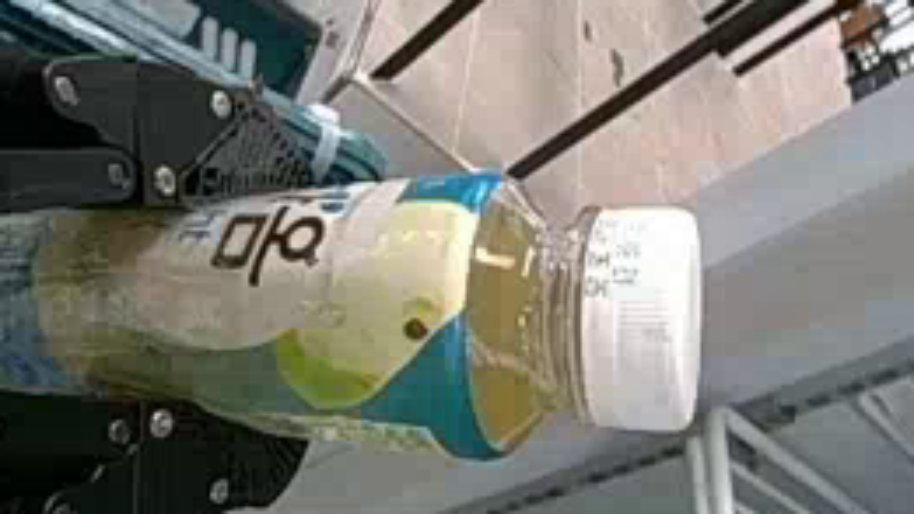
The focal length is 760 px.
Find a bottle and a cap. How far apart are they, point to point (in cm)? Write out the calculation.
Bottle: at (386, 312), depth ≈ 13.0 cm
Cap: at (642, 257), depth ≈ 13.1 cm
Offset across the image ≈ 4.5 cm
Depth offset = 13.1 - 13.0 = 0.1 cm
Total distance = √(offset across the image² + depth offset²) = √(4.5² + 0.1²) = 4.5 cm
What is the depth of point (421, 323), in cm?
12.7
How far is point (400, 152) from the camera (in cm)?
118.3
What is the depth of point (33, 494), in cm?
11.8
